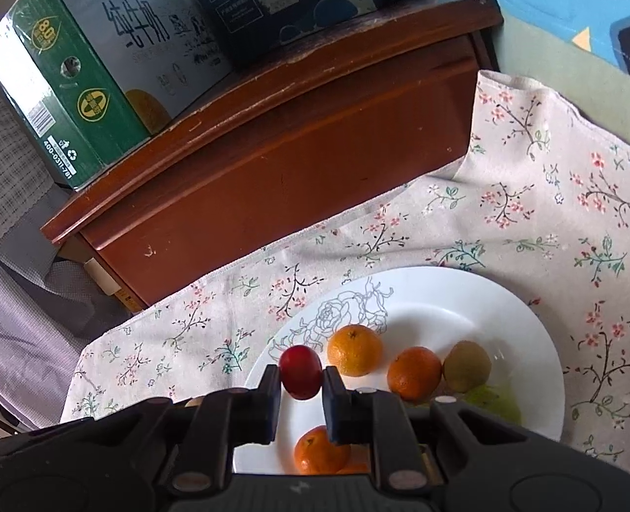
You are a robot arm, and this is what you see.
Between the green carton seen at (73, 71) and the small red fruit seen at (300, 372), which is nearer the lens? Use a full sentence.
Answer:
Of the small red fruit seen at (300, 372) and the green carton seen at (73, 71), the one in front from the camera's view is the small red fruit.
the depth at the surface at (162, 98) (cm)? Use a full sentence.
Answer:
From where the picture was taken, the surface at (162, 98) is about 29.9 cm away.
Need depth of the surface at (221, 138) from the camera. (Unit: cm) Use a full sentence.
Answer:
The range from the camera to the surface at (221, 138) is 29.0 cm.
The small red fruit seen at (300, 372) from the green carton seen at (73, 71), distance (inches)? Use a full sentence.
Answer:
The Euclidean distance from the small red fruit seen at (300, 372) to the green carton seen at (73, 71) measures 11.5 in.
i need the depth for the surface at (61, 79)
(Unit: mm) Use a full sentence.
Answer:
The surface at (61, 79) appears at a camera distance of 228 mm.
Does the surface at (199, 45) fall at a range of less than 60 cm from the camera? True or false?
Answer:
true
